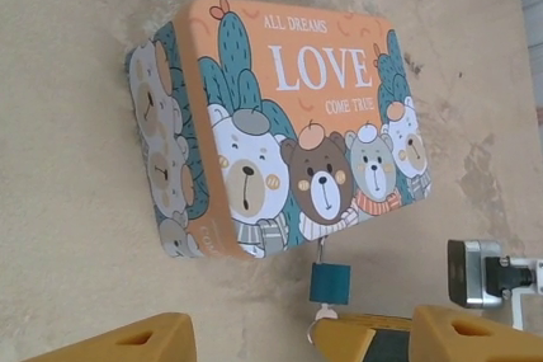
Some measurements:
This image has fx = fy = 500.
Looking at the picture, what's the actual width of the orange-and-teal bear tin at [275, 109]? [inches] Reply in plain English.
The width of the orange-and-teal bear tin at [275, 109] is 5.0 inches.
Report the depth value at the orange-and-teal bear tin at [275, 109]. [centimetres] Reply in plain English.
In this image, the depth of the orange-and-teal bear tin at [275, 109] is roughly 25.6 centimetres.
